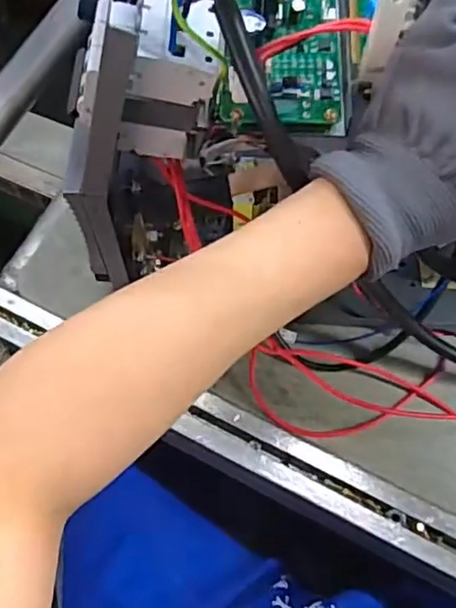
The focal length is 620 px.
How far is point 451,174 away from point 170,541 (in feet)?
1.289

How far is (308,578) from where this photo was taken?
59.6 centimetres

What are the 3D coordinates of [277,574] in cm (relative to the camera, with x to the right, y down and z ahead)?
(4.2, 24.3, 57.3)

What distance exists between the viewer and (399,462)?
1.598 ft

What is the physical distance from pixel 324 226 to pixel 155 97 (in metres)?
0.115

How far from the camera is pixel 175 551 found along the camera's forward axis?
1.762 feet

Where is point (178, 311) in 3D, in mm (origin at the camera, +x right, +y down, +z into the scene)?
(-23, 3, 277)

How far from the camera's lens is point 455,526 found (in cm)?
46.9

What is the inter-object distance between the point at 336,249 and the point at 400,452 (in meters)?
0.252

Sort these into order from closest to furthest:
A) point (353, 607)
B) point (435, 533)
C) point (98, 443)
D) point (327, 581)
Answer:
point (98, 443) < point (435, 533) < point (353, 607) < point (327, 581)

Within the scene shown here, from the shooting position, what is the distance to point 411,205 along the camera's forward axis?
0.297m

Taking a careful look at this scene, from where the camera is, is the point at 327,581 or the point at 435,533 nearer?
the point at 435,533

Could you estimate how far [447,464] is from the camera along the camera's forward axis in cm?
48.9

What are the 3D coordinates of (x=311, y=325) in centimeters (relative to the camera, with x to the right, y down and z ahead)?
(6.8, 1.7, 53.8)

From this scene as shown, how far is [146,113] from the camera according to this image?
331 millimetres

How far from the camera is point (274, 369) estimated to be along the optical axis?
0.508 m

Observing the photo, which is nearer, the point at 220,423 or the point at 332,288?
the point at 332,288

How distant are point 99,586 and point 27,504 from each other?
34.1cm

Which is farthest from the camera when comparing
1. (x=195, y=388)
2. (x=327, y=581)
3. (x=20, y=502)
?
(x=327, y=581)

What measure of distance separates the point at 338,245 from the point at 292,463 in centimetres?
24.7

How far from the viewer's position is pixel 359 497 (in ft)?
1.585

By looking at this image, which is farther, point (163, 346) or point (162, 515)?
point (162, 515)
